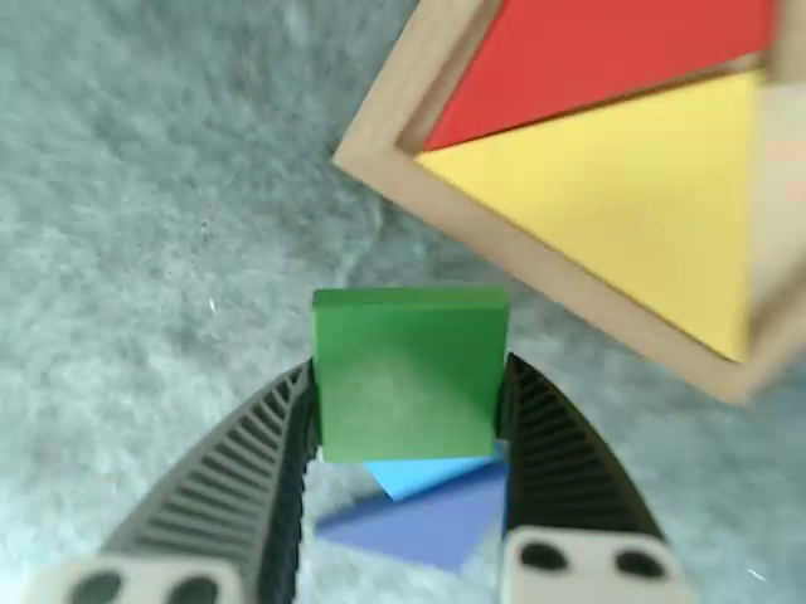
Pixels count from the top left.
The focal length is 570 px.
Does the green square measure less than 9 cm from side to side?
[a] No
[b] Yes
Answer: [b]
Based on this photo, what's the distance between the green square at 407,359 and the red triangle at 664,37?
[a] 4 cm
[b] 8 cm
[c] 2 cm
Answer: [b]
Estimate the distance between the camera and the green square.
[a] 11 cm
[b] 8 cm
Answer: [a]
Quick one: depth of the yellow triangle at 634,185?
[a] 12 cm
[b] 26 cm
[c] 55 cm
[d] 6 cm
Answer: [a]
